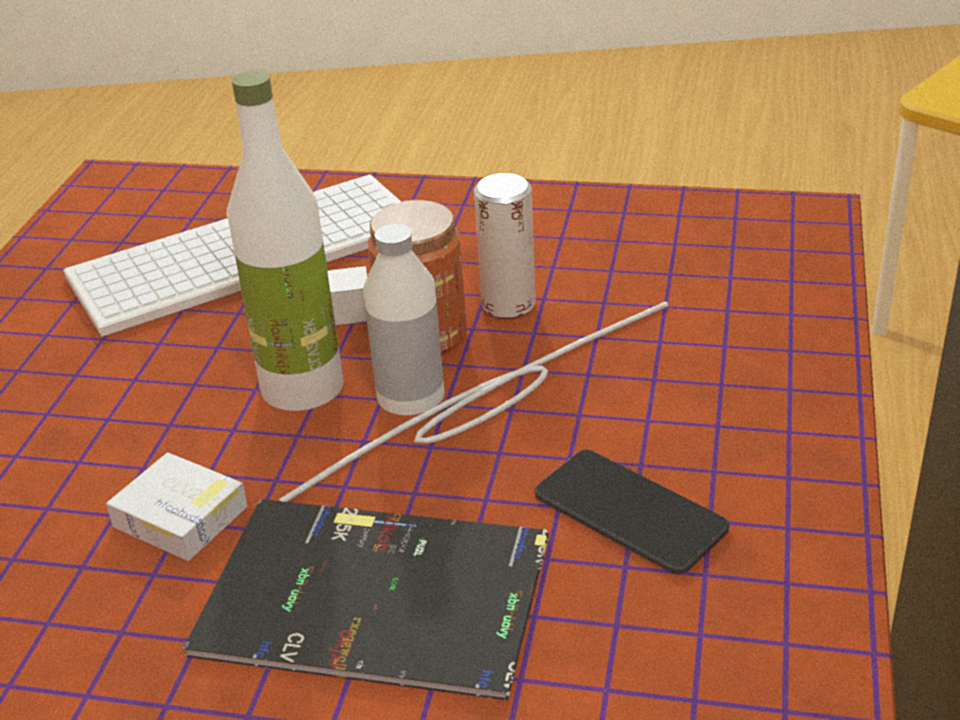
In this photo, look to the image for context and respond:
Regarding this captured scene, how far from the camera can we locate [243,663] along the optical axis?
0.935 meters

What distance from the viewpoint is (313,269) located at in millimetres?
1105

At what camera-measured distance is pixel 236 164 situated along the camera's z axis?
313.2cm

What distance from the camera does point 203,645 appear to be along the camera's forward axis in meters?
0.940

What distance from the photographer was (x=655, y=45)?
3.573m

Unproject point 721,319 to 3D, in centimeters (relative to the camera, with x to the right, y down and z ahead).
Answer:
(23.1, -3.9, 125.3)

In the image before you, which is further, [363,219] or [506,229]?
[363,219]

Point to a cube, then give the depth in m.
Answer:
[348,295], 1.264 m

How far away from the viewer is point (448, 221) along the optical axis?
118.1cm

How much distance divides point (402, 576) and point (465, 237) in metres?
0.514

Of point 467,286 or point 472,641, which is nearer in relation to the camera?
point 472,641

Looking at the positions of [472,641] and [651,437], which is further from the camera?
[651,437]

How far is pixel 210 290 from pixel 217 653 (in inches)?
19.11

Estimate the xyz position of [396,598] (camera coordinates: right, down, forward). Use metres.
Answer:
(-0.062, 0.176, 0.967)

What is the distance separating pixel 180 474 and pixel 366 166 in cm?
209.1

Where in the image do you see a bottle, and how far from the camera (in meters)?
(403, 326), 1.104 meters

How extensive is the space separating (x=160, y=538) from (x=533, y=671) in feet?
1.044

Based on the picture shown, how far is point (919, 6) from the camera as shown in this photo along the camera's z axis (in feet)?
11.630

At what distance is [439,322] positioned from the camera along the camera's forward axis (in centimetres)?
120.7
